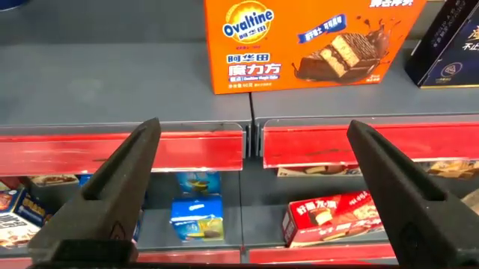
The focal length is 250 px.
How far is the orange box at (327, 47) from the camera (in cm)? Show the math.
Actual span ≈ 19.1 cm
Endpoints: (207, 47), (400, 47)
Span in the image = 400 - 207 = 193 px
Distance = focal length × actual span / span in the image = 250 × 19.1 / 193 = 24.7 cm
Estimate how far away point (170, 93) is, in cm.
26.5
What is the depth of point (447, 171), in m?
0.647
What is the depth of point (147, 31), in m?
0.336
